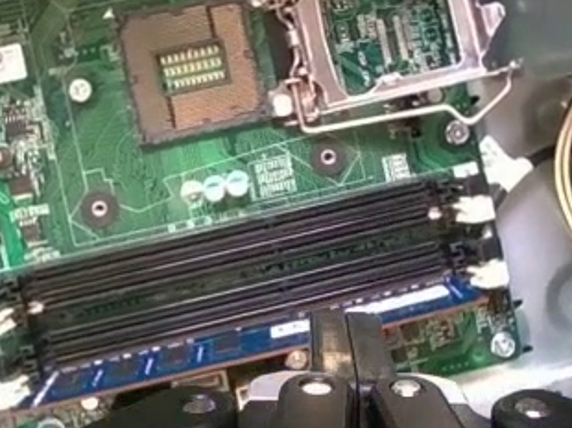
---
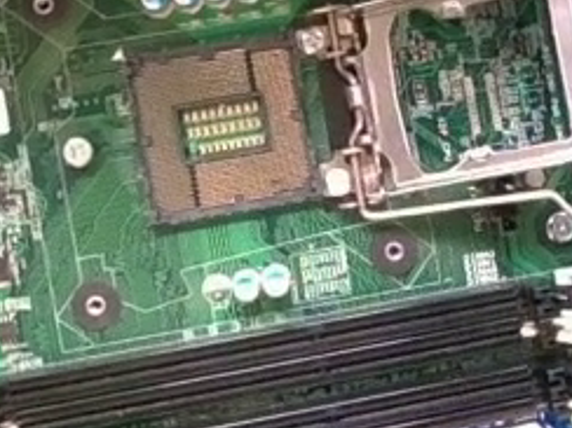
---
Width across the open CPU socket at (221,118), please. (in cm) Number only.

4.0

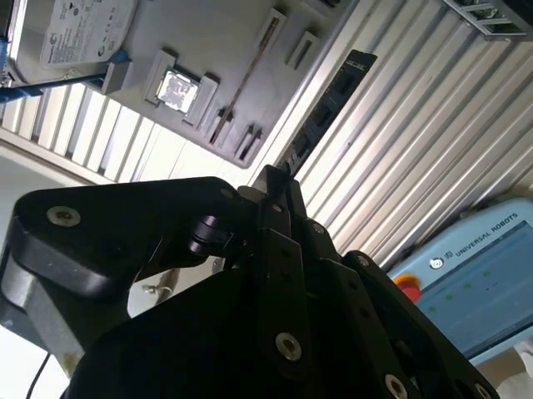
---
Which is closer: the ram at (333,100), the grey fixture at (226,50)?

ram

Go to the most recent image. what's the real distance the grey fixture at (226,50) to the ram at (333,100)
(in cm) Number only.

22.0

